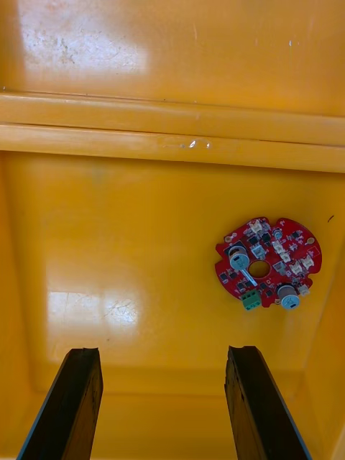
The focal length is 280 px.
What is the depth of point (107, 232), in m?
0.25
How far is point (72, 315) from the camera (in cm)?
27.8
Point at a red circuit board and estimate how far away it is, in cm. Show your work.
Position in the image: (267, 261)
Endpoints: (215, 263), (321, 263)
Span in the image = 321 − 215 = 106 px
Actual span ≈ 9.3 cm
Depth = focal length × actual span ÷ span in the image = 280 × 9.3 ÷ 106 = 24.6 cm
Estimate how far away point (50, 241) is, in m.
0.25
